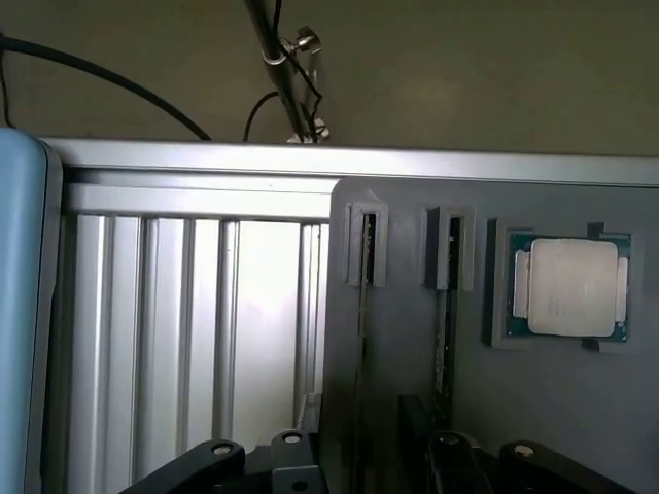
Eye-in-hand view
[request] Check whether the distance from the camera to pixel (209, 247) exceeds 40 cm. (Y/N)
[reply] N.
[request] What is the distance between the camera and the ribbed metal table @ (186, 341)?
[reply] Roughly 20.2 cm.
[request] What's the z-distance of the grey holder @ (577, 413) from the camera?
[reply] Roughly 18.7 cm.
